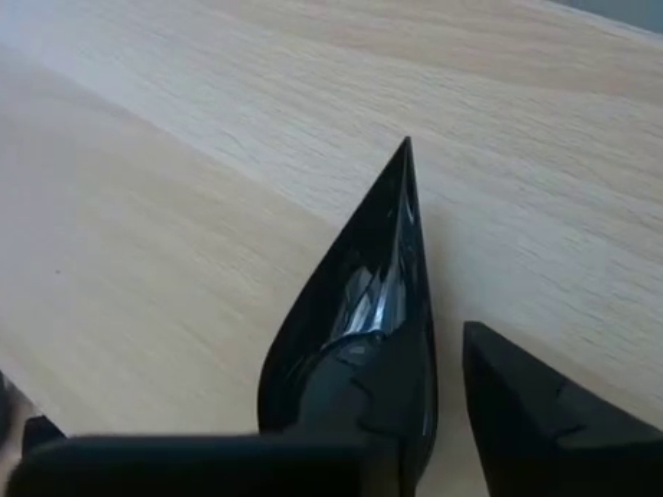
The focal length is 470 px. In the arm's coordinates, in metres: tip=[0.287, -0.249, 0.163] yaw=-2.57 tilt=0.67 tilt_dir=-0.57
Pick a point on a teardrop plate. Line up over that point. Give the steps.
Teardrop plate: pixel (361, 323)
Where the gripper would land: (458, 342)
Gap right in the picture ≈ -0.018 m
Gap up in the picture ≈ 0.003 m
Picture right, in the arm's axes = (cos(yaw), sin(yaw)) = (cos(-2.57), sin(-2.57)) = (-0.841, -0.541)
Picture up, in the arm's axes = (-sin(yaw), cos(yaw)) = (0.541, -0.841)
Move = gap right × picture right + gap up × picture up = -0.018 × (-0.841, -0.541) + 0.003 × (0.541, -0.841) = (0.017, 0.007) m
Goal = tip + move = (0.287, -0.249) + (0.017, 0.007) = (0.304, -0.242) m
Length of the move = √(0.017² + 0.007²) = 0.018 m
Lined up to begin with (within 0.02 m)? 0.018 < 0.02, so yes
